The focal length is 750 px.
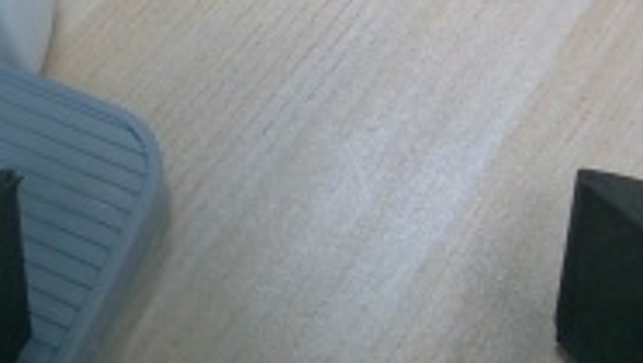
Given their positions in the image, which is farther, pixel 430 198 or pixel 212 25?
pixel 212 25

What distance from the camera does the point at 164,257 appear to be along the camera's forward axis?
0.400 feet

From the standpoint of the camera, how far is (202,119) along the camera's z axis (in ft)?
0.443

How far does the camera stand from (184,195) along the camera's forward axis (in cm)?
12.7

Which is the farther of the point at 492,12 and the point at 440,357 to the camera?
the point at 492,12

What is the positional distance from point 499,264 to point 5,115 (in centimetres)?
8.2

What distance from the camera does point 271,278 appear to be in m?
0.119

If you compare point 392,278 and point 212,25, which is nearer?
point 392,278

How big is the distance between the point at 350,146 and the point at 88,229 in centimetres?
4.7

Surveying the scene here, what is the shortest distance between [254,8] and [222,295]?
6.0 centimetres

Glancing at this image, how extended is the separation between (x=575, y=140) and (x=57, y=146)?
8.5 centimetres

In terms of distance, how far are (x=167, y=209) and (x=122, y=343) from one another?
0.078 feet

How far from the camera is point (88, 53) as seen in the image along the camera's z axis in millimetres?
144

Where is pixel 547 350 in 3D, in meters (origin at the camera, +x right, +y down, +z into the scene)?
(0.032, 0.024, 0.113)

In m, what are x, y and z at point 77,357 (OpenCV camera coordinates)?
(-0.036, 0.026, 0.108)

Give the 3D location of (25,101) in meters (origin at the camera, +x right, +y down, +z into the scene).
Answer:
(-0.049, -0.013, 0.119)

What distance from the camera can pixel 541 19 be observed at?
14.3cm

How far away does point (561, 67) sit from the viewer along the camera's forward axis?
0.137m

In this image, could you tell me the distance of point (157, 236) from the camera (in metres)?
0.123

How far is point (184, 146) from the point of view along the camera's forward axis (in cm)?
13.2
